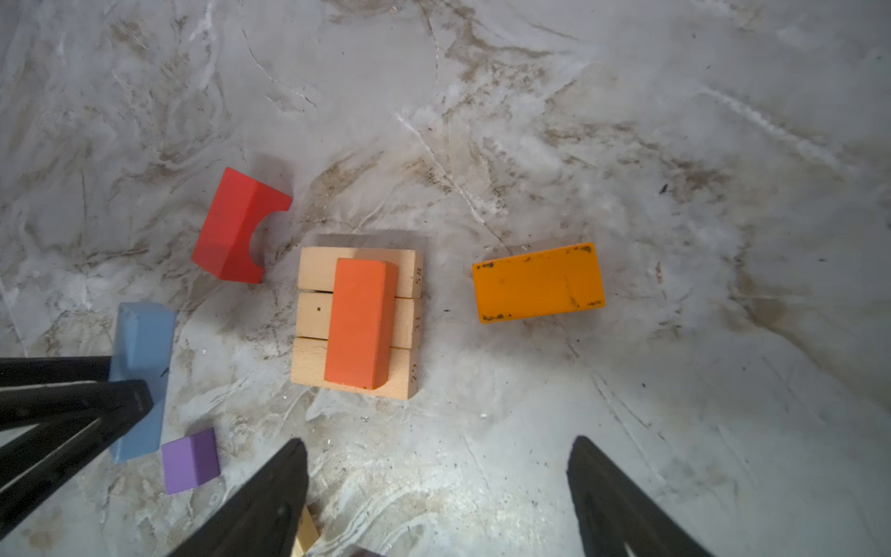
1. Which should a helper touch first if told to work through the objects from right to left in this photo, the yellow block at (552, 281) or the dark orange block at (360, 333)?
the yellow block
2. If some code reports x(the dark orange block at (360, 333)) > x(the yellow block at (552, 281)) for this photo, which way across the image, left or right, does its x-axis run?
left
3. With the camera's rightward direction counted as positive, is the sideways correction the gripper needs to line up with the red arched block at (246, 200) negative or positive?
negative
